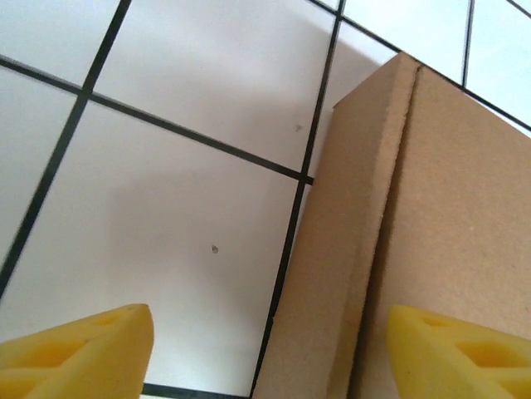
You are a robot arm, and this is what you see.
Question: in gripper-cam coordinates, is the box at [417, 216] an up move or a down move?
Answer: up

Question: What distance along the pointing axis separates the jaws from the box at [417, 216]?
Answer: 29 mm

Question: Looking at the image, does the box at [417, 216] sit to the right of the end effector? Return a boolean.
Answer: true

